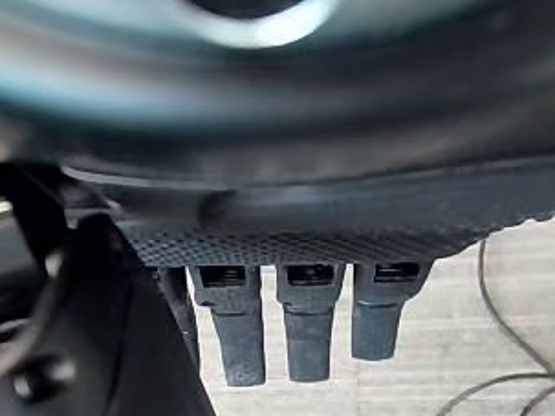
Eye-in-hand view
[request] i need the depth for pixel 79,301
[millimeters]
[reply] About 57 millimeters.
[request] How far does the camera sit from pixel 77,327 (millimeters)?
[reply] Close to 55 millimeters.
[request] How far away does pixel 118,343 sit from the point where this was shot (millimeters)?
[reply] The camera is 59 millimeters from pixel 118,343.
